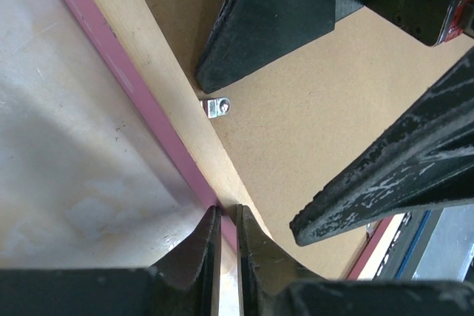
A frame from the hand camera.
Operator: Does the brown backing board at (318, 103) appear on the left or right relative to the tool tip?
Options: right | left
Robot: right
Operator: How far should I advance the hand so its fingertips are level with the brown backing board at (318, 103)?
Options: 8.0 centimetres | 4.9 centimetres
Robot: 8.0 centimetres
